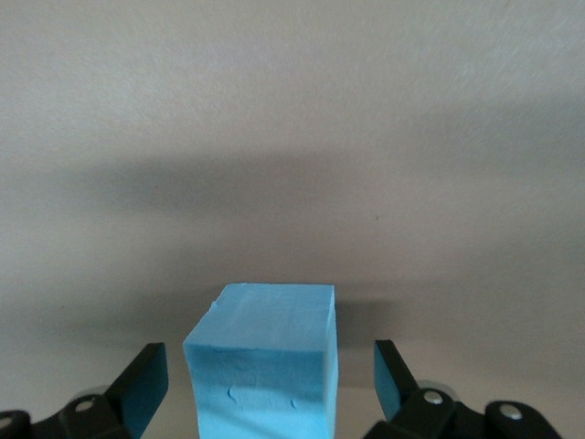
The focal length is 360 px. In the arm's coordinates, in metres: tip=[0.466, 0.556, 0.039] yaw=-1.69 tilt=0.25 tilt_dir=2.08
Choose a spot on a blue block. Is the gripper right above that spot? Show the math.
Blue block: at (260, 361)
Spot straight below the gripper: (271, 349)
Gap right in the picture ~ 0.004 m
Gap up in the picture ~ 0.015 m, ignoring height (the point only appears below the landing spot because of the viewpoint)
Picture right, in the arm's axes = (cos(yaw), sin(yaw)) = (cos(-1.69), sin(-1.69)) = (-0.119, -0.993)
Picture up, in the arm's axes = (-sin(yaw), cos(yaw)) = (0.993, -0.119)
Move = gap right * picture right + gap up * picture up = 0.004 * (-0.119, -0.993) + 0.015 * (0.993, -0.119) = (0.014, -0.006) m
Goal = tip + move = (0.466, 0.556) + (0.014, -0.006) = (0.480, 0.550) m
Length of the move = sqrt(0.014**2 + (-0.006)**2) = 0.015 m
Lined up (within 0.02 m)? 0.015 < 0.02, so yes
